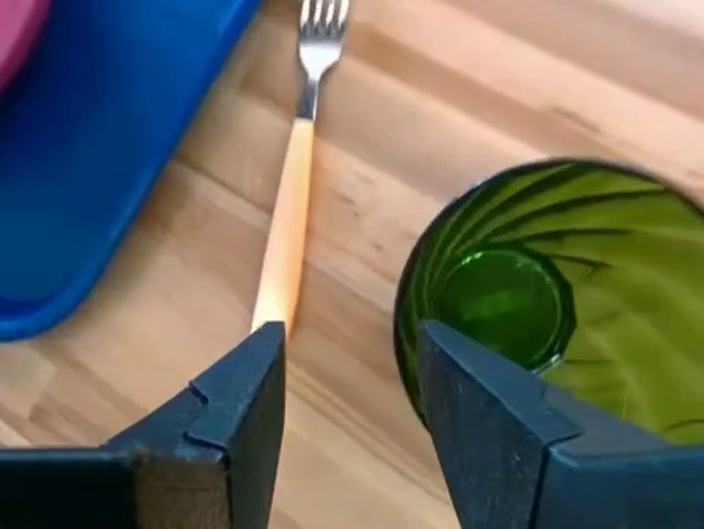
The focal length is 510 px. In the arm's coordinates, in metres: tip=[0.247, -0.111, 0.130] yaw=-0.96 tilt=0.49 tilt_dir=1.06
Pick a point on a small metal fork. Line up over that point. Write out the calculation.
Small metal fork: pixel (333, 19)
Going straight down, the gripper lands at: (398, 316)
Error right in the picture ~ -0.030 m
Error up in the picture ~ 0.150 m
Picture right, in the arm's axes = (cos(yaw), sin(yaw)) = (cos(-0.96), sin(-0.96)) = (0.574, -0.819)
Picture up, in the arm's axes = (-sin(yaw), cos(yaw)) = (0.819, 0.574)
Move = error right * picture right + error up * picture up = -0.030 * (0.574, -0.819) + 0.150 * (0.819, 0.574) = (0.106, 0.111) m
Target = tip + move = (0.247, -0.111) + (0.106, 0.111) = (0.353, 0.000) m
Distance to move = sqrt(0.106**2 + 0.111**2) = 0.153 m
Already lined up (within 0.02 m)? 0.153 >= 0.02, so no
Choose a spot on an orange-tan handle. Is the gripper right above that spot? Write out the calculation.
Orange-tan handle: pixel (287, 234)
Going straight down, the gripper lands at: (398, 316)
Error right in the picture ~ -0.052 m
Error up in the picture ~ 0.039 m
Picture right, in the arm's axes = (cos(yaw), sin(yaw)) = (cos(-0.96), sin(-0.96)) = (0.574, -0.819)
Picture up, in the arm's axes = (-sin(yaw), cos(yaw)) = (0.819, 0.574)
Move = error right * picture right + error up * picture up = -0.052 * (0.574, -0.819) + 0.039 * (0.819, 0.574) = (0.002, 0.065) m
Target = tip + move = (0.247, -0.111) + (0.002, 0.065) = (0.249, -0.046) m
Distance to move = sqrt(0.002**2 + 0.065**2) = 0.065 m
Lined up (within 0.02 m)? 0.065 >= 0.02, so no
